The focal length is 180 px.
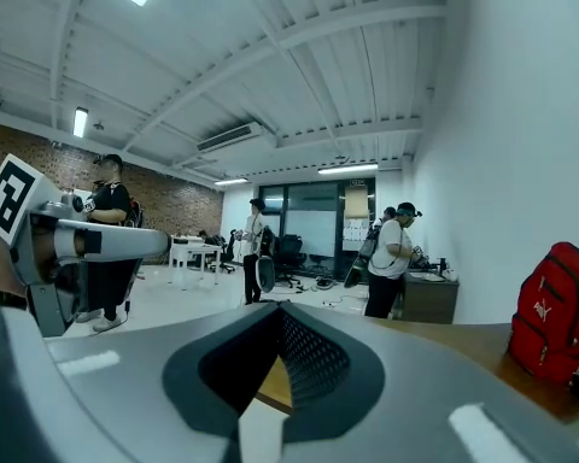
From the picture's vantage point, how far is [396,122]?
7.154 ft

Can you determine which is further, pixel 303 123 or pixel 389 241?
pixel 303 123

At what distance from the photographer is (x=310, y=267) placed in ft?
14.904

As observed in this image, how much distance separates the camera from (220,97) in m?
2.015

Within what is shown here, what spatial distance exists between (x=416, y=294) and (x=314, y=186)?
3670 mm

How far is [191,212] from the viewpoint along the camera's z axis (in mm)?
4853

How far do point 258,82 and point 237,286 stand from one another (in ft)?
10.903

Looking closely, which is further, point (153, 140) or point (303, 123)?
point (153, 140)

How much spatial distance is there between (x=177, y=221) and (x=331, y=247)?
4.116 metres

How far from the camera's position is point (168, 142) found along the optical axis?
3.193 m

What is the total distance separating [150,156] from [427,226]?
19.535 ft

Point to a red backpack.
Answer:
(560, 310)

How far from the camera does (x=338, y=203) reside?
421.8 cm

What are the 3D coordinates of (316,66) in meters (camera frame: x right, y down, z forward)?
(0.311, -1.771, 1.530)

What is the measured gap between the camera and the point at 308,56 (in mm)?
1391

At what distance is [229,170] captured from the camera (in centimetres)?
478.8

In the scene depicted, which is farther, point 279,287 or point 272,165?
point 272,165

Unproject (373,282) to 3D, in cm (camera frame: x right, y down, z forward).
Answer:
(85.3, 53.0, 176.2)
